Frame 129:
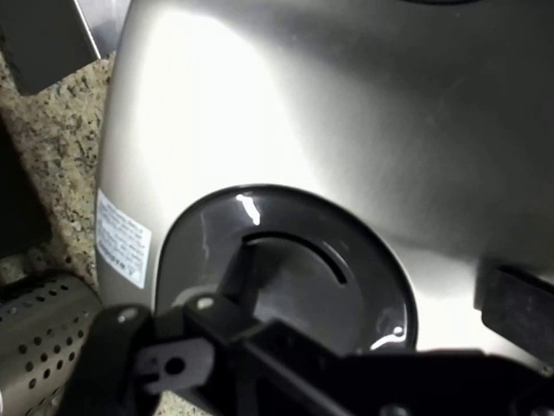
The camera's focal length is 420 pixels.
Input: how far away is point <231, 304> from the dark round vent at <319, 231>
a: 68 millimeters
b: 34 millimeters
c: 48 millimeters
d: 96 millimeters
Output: c
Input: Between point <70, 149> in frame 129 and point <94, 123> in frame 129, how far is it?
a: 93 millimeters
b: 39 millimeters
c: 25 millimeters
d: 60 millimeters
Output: b
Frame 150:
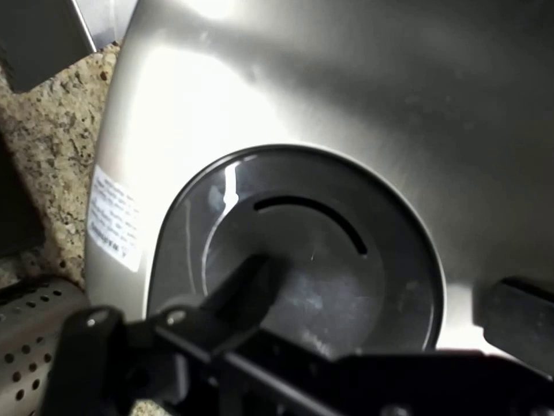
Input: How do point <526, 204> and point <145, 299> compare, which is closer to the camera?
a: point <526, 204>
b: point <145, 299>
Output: a
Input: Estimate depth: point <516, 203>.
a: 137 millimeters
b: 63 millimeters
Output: a
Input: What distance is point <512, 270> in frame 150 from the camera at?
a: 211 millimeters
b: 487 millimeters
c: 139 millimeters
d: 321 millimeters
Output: c
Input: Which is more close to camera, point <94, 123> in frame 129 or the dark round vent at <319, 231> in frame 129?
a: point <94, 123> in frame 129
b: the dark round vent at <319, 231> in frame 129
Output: b
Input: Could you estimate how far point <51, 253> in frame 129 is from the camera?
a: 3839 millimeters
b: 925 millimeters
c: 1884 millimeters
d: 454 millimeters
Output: d
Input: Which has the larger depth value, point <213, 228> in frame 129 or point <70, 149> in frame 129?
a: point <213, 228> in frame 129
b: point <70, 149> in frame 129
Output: b
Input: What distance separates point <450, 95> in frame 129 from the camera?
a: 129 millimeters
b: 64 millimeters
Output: a
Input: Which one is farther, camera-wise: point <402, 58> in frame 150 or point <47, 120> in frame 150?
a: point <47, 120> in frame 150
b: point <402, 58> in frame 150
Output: a
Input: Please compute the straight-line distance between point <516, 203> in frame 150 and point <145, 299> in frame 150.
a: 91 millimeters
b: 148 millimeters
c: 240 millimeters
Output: b
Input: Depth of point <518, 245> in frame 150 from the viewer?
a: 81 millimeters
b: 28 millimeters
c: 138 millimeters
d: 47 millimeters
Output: c
